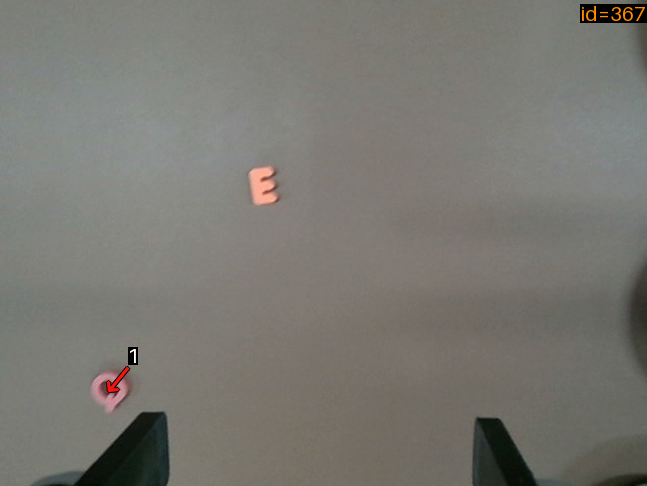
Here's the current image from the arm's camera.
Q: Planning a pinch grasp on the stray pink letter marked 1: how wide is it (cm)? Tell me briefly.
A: 3.7cm wide.
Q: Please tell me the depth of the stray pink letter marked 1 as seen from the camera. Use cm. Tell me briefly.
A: 49.8cm or so.
